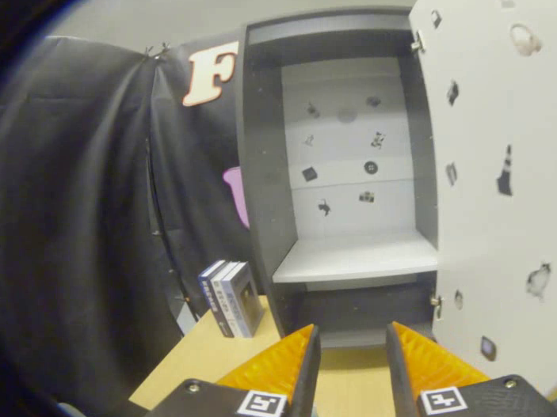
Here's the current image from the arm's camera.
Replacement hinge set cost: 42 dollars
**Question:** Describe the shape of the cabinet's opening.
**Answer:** The cabinet's opening is a tall rectangle.

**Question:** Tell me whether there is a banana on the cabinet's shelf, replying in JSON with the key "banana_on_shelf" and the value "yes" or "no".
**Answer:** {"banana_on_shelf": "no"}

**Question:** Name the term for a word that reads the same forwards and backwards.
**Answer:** A palindrome

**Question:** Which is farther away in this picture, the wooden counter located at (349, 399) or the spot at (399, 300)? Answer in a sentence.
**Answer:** It would be the spot at (399, 300).

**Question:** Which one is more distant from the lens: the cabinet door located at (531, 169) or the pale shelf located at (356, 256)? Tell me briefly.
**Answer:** The pale shelf, I'd say.

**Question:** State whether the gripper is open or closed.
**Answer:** The gripper is open, with a gap between its two fingers.

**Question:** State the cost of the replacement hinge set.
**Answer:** 42 dollars

